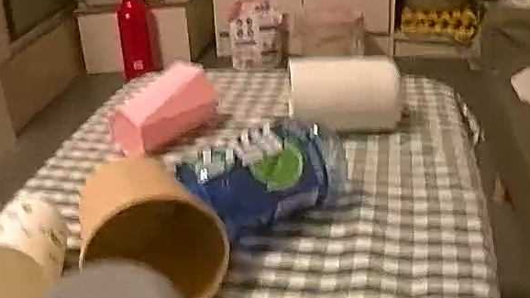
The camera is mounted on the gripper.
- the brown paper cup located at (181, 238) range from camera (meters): 0.35
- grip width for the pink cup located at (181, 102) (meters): 0.06
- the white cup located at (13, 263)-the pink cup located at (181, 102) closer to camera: white cup
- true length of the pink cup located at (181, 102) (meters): 0.10
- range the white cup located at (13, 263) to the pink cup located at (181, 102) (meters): 0.25
